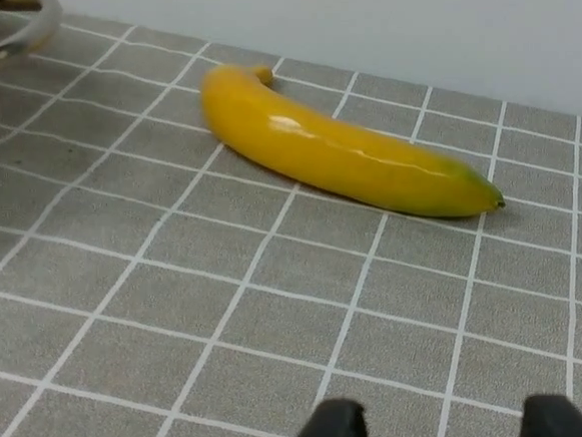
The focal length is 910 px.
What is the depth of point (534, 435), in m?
0.104
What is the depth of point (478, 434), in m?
0.351
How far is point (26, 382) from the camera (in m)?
0.344
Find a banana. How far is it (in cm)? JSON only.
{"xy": [341, 157], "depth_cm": 46.3}
